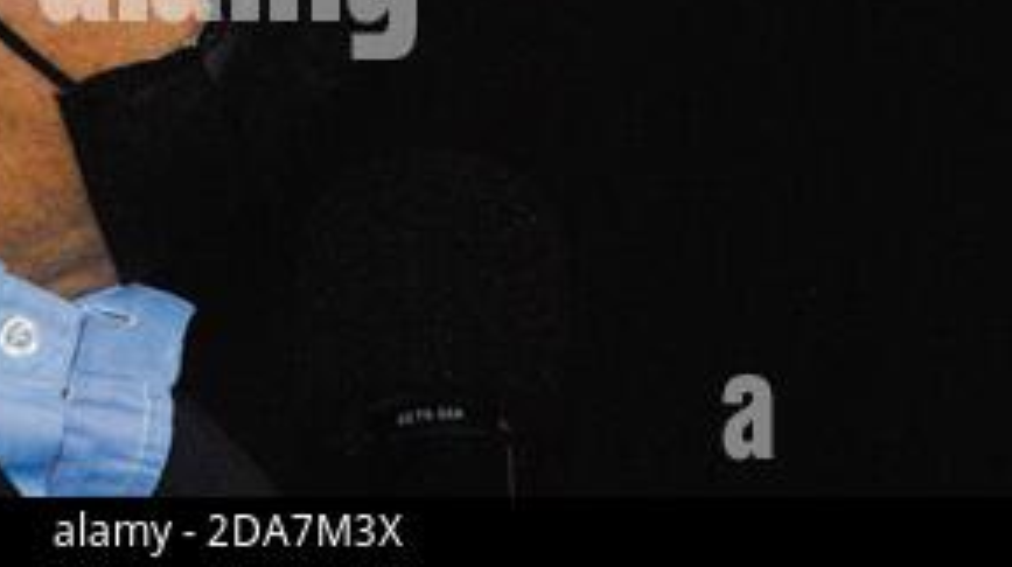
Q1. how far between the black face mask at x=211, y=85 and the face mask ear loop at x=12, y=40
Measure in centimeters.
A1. 6.1

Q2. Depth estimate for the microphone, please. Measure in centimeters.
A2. 92.3

